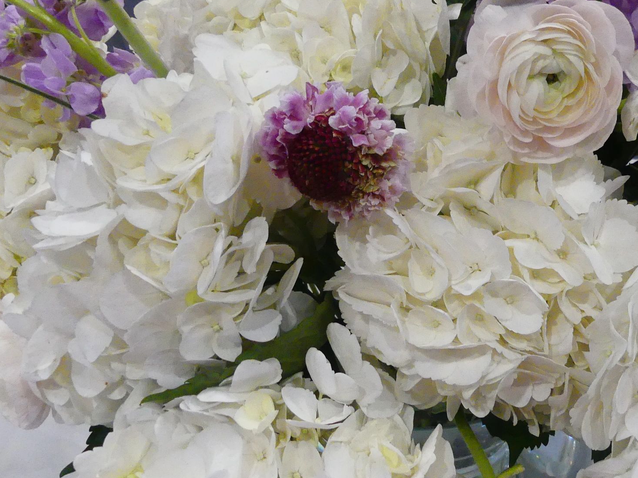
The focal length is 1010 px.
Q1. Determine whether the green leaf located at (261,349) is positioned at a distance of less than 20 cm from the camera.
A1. No

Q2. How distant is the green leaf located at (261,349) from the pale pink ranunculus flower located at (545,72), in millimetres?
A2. About 163 mm, straight-line.

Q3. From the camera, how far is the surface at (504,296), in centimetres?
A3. Estimated at 40.9 cm.

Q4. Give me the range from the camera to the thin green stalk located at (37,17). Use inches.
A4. It's about 17.5 in away.

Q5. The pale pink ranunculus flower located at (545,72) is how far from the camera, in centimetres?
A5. 40.9 cm.

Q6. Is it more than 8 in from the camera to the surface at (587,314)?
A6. Yes

